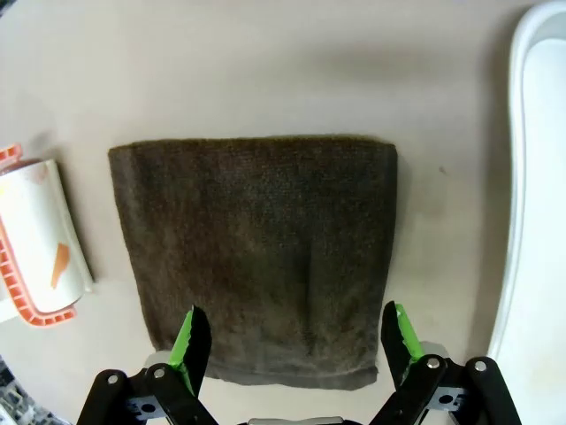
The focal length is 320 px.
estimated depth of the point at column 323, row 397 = 21.0cm
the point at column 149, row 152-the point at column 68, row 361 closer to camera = The point at column 149, row 152
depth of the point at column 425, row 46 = 12.2cm
